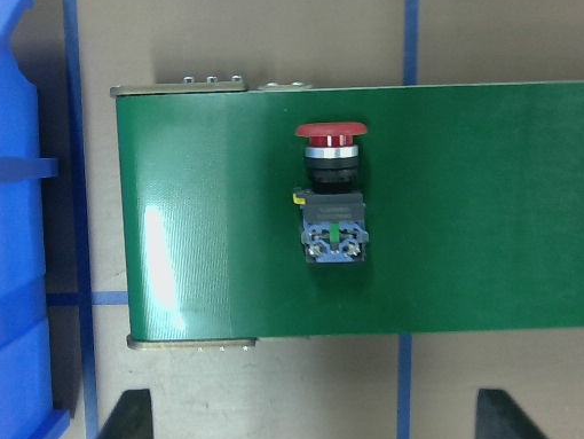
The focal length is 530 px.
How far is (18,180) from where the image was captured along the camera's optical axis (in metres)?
0.32

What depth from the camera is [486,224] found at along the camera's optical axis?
12.64 inches

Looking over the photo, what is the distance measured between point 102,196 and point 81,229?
0.03 m

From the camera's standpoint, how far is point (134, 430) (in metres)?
0.13

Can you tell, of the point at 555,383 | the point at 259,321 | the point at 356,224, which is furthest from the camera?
the point at 555,383

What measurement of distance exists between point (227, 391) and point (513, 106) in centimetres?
28.0

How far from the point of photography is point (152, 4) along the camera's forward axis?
1.193 feet

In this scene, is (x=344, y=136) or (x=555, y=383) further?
(x=555, y=383)

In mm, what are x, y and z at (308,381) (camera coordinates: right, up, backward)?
(12, -122, -403)

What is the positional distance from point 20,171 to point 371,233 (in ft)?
0.71

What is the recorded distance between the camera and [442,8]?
36.9 centimetres

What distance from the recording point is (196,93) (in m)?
0.30

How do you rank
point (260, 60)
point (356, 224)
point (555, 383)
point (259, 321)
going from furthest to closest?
point (555, 383) → point (260, 60) → point (259, 321) → point (356, 224)

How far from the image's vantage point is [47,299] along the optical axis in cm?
38.9

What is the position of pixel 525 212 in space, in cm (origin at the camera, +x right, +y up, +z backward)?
(13.9, 0.4, -32.1)

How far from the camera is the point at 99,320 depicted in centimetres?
39.3

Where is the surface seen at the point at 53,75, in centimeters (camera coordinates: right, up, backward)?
(-16.8, 10.2, -36.8)

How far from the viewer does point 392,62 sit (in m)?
0.37

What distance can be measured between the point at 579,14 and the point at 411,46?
0.12m

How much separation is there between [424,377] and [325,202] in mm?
183

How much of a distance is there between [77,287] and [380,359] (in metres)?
0.23

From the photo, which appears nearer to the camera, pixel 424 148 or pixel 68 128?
pixel 424 148
